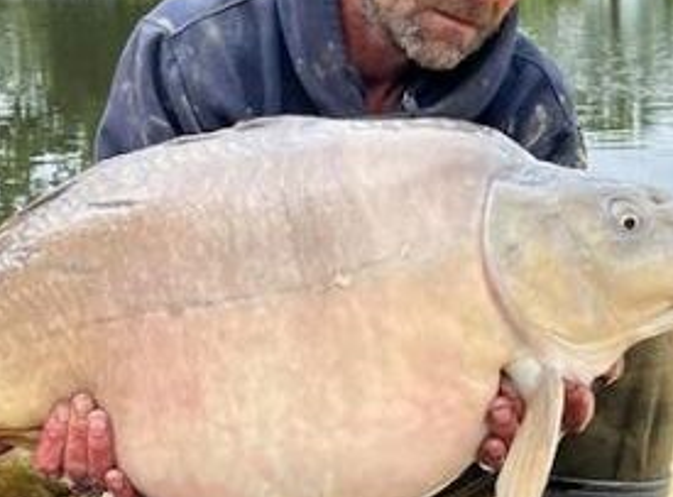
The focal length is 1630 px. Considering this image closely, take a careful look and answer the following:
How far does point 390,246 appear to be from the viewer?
150cm

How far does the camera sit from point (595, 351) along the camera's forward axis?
59.2 inches

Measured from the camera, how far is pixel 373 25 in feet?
6.65

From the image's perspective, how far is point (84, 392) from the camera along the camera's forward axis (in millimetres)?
1595

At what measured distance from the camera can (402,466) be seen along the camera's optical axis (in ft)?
5.04

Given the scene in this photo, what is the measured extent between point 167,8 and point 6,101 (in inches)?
363

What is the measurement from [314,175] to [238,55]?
0.58 metres

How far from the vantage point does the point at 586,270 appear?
57.5 inches

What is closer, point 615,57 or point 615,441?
point 615,441

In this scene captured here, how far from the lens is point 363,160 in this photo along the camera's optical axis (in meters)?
1.54

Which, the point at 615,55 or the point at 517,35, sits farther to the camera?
the point at 615,55

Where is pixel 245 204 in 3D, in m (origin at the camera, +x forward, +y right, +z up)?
(1.55, -0.09, 0.04)

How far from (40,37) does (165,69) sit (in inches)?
570

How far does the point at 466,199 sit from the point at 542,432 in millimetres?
219

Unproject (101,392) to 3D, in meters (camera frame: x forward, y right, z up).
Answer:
(1.59, -0.23, -0.14)

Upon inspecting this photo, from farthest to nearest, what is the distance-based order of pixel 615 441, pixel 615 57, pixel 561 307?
pixel 615 57
pixel 615 441
pixel 561 307

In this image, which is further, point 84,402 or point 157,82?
point 157,82

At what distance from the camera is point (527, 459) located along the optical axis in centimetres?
148

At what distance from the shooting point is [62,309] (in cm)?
158

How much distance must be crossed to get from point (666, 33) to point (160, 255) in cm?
1448

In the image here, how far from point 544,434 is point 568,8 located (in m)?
18.4

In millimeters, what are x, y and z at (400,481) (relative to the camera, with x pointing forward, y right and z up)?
(1545, 59, -218)

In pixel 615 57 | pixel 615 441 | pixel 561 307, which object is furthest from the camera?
pixel 615 57
